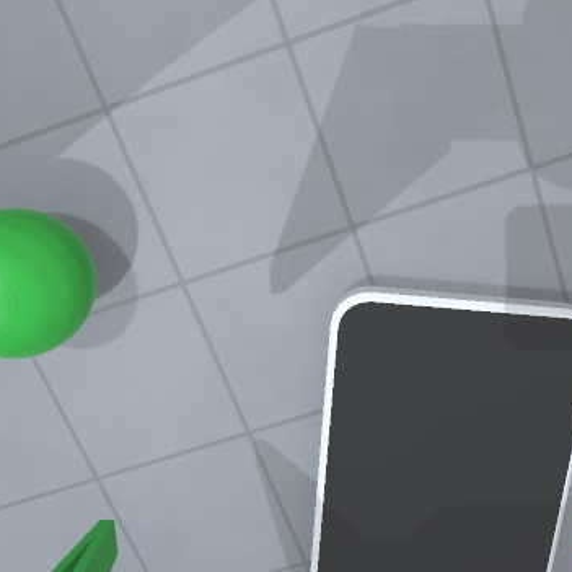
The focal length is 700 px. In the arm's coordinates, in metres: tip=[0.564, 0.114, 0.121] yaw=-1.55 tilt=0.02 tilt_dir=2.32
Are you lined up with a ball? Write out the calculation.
Ball: pixel (12, 282)
Where the gripper would land: (355, 386)
Gap right in the picture ≈ -0.073 m
Gap up in the picture ≈ 0.038 m
Picture right, in the arm's axes = (cos(yaw), sin(yaw)) = (cos(-1.55), sin(-1.55)) = (0.021, -1.000)
Picture up, in the arm's axes = (-sin(yaw), cos(yaw)) = (1.000, 0.021)
Move = gap right · picture right + gap up · picture up = -0.073 · (0.021, -1.000) + 0.038 · (1.000, 0.021) = (0.036, 0.074) m
Goal = tip + move = (0.564, 0.114) + (0.036, 0.074) = (0.600, 0.188) m
Length of the move = √(0.036² + 0.074²) = 0.082 m
Lined up (within 0.02 m)? 0.082 ≥ 0.02, so no
